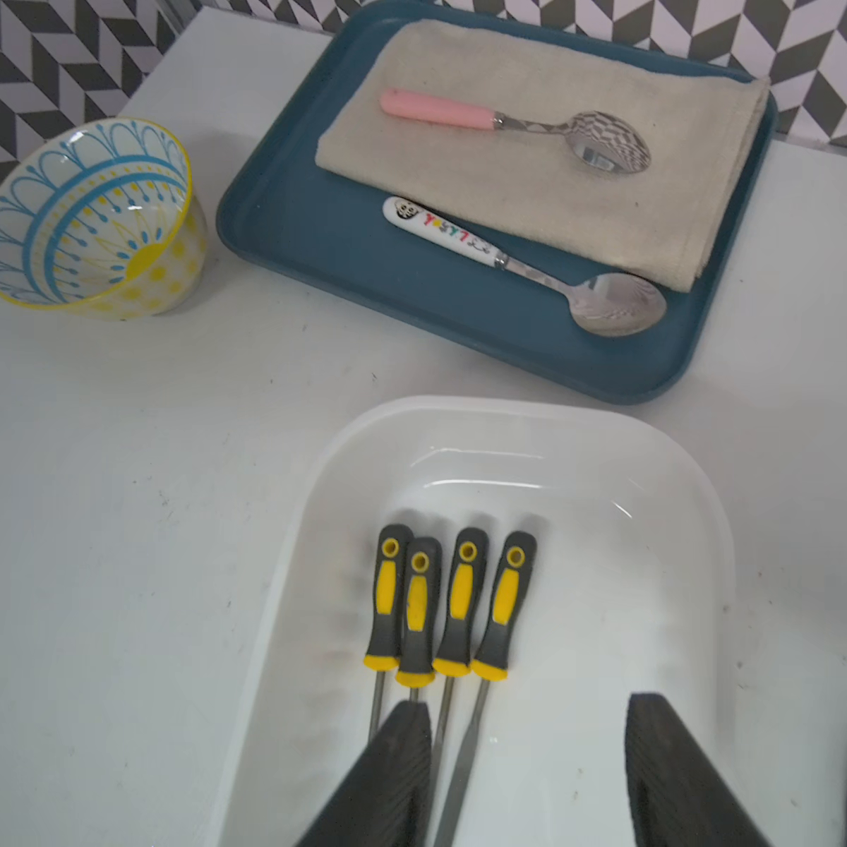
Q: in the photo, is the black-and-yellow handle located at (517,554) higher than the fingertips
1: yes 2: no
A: 1
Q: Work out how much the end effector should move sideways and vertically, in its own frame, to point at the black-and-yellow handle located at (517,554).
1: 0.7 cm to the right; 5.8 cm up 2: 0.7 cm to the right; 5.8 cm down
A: 2
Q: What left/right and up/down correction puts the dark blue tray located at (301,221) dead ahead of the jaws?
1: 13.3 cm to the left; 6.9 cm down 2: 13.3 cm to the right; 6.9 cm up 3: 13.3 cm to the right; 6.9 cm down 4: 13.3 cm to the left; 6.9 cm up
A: 4
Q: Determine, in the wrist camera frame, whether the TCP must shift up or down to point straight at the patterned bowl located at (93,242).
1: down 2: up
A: 2
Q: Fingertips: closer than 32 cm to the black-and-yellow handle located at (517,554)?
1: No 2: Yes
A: 2
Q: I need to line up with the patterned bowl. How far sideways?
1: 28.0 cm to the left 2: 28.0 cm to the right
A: 1
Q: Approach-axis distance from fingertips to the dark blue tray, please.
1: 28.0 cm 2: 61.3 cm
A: 1
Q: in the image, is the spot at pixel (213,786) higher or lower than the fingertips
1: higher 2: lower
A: 2
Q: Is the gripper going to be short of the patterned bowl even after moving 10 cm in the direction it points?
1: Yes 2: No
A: 1
